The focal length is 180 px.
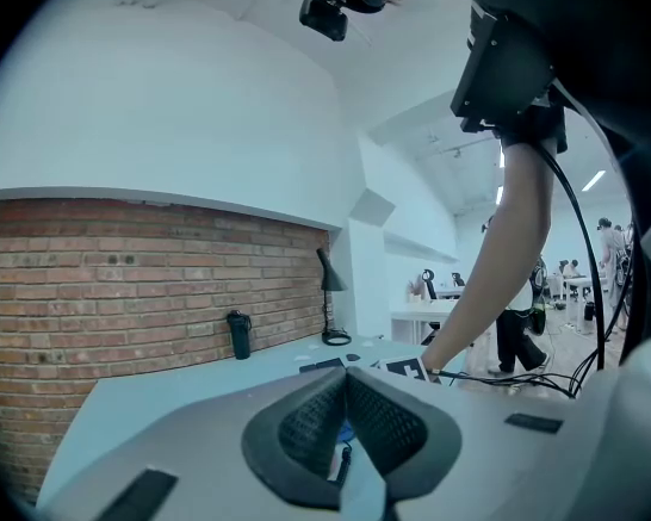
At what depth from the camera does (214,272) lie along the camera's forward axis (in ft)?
2.375

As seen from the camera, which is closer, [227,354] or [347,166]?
[227,354]

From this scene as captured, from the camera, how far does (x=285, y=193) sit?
2.844 feet

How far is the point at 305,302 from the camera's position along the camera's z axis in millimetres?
1022

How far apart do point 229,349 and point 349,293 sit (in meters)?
0.720

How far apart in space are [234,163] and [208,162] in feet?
0.363

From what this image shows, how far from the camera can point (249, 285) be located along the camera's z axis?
824 millimetres

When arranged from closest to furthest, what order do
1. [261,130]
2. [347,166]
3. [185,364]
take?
[185,364]
[261,130]
[347,166]

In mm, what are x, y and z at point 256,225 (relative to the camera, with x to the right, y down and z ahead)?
(-339, -174, 876)

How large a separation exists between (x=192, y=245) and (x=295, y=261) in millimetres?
510

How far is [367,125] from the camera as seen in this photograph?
1300mm

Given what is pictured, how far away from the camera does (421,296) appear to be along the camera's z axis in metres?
2.107

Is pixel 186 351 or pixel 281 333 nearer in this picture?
pixel 186 351

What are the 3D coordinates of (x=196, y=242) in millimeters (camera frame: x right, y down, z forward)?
(-543, -84, 686)

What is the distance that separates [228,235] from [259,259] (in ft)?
0.600

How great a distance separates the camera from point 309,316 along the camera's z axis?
1.022 m

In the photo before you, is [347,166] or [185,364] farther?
[347,166]

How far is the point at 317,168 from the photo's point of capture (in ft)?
3.414

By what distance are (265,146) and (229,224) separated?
42.0 cm

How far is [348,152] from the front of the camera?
48.18 inches

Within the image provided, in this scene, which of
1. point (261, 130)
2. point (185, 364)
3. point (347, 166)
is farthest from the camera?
point (347, 166)

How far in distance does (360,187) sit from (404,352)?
40.29 inches

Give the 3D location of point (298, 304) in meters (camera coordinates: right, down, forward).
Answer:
(-0.153, 0.245, 0.987)
